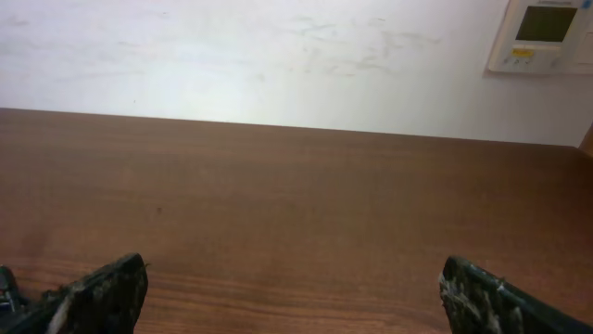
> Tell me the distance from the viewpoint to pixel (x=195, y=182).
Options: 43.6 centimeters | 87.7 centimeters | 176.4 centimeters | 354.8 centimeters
43.6 centimeters
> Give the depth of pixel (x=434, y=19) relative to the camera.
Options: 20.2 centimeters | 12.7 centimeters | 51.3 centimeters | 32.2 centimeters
51.3 centimeters
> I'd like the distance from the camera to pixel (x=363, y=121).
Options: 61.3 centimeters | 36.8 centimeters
61.3 centimeters
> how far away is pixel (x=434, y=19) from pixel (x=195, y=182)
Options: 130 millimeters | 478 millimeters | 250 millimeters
478 millimeters
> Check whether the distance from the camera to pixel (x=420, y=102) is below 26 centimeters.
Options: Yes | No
No
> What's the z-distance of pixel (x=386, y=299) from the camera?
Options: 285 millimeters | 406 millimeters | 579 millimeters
285 millimeters
